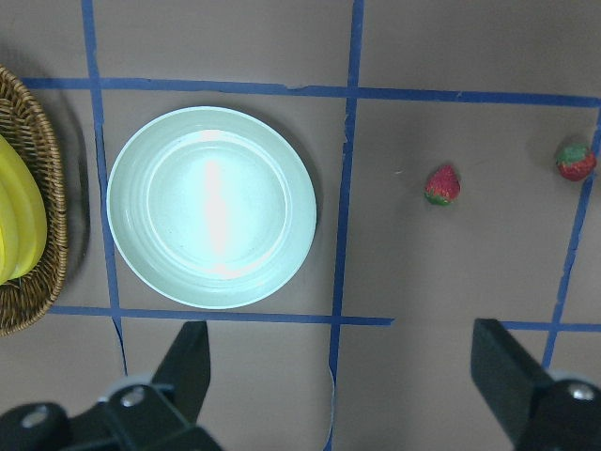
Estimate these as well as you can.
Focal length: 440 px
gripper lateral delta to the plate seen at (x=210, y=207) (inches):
left: 4.4
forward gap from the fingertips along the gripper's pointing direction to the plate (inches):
10.8
